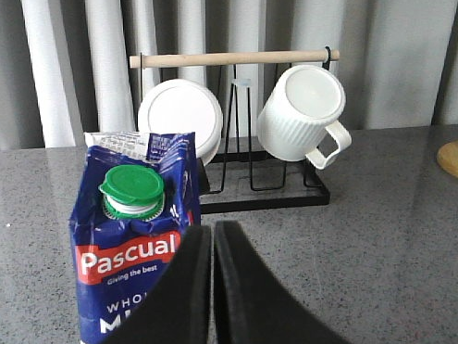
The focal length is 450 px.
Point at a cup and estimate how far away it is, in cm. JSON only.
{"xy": [302, 110], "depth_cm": 48.3}
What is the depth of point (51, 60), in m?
0.65
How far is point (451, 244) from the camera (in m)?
0.50
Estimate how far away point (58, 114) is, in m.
0.69
